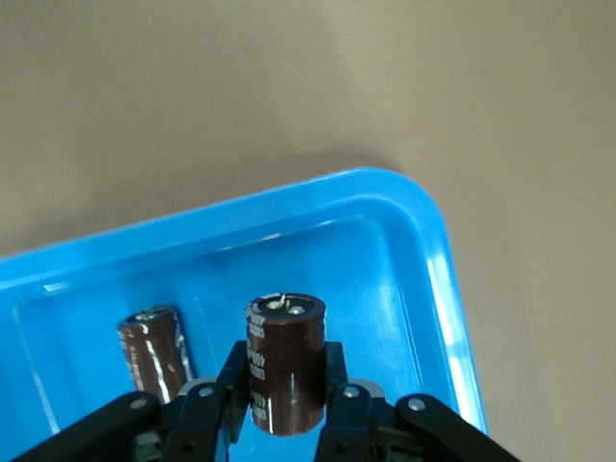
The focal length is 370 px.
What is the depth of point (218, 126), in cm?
19.5
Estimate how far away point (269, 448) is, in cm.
21.6
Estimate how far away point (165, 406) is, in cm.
11.9
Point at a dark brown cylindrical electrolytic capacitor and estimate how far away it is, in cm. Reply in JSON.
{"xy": [285, 321], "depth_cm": 12.7}
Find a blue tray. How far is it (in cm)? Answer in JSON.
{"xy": [353, 238], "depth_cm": 19.7}
